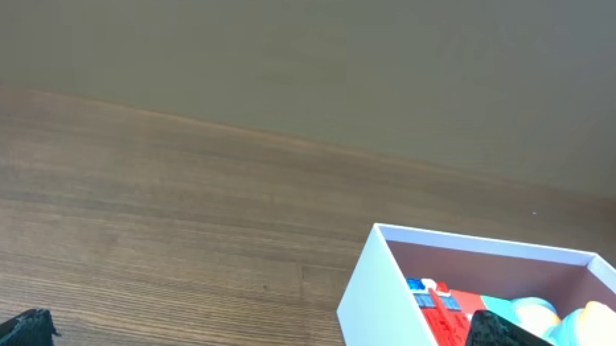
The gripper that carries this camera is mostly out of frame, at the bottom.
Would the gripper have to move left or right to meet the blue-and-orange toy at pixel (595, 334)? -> Right, as far as I can tell.
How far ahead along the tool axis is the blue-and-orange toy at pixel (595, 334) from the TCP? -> I'd say 13.1 centimetres.
